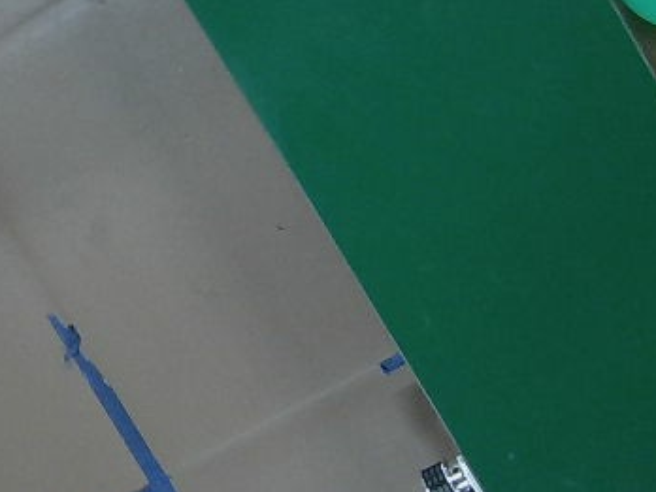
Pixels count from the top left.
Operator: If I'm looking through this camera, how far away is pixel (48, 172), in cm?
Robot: 45 cm
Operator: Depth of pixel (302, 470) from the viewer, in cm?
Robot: 48 cm
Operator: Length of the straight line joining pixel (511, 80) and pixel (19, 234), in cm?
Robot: 27 cm
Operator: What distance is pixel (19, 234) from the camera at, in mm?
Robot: 457 mm
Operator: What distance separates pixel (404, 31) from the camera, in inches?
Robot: 14 in
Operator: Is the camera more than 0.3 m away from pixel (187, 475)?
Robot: yes
